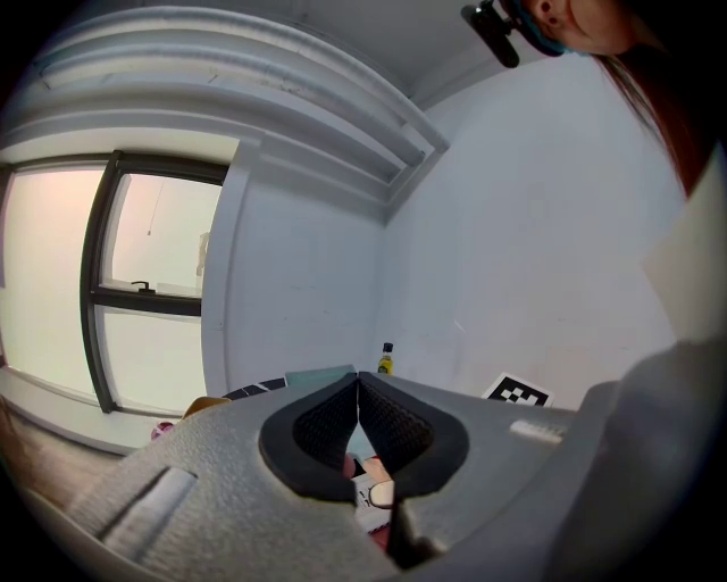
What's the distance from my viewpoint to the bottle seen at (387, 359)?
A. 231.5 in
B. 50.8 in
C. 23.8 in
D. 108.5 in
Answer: C. 23.8 in
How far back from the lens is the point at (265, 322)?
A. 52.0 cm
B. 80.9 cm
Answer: B. 80.9 cm
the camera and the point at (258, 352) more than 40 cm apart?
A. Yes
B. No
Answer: A. Yes
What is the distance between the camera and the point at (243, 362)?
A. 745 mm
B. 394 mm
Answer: A. 745 mm
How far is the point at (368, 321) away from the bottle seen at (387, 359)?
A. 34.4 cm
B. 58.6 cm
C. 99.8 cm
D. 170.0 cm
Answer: B. 58.6 cm
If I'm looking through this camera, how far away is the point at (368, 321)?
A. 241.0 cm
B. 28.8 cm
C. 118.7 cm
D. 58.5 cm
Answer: C. 118.7 cm
